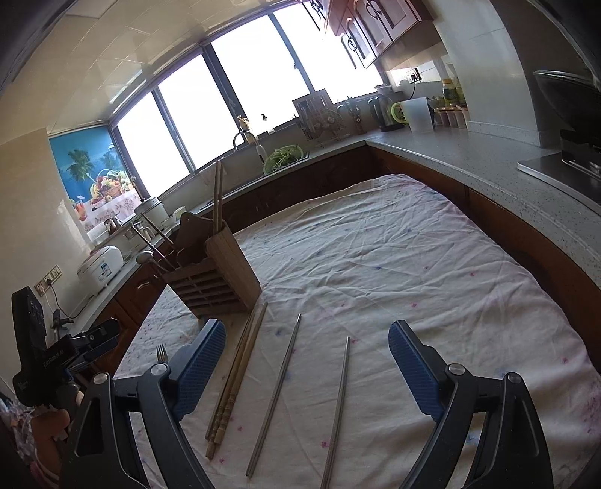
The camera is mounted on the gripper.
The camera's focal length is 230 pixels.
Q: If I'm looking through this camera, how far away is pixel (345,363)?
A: 8.8 in.
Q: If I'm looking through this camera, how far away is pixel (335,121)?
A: 55.6 in.
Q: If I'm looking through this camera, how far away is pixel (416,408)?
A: 6.0 in.
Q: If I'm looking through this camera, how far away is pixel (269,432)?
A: 7.2 in.
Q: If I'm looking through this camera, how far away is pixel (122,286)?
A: 37.5 in.
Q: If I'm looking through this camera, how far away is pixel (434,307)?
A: 9.0 in.
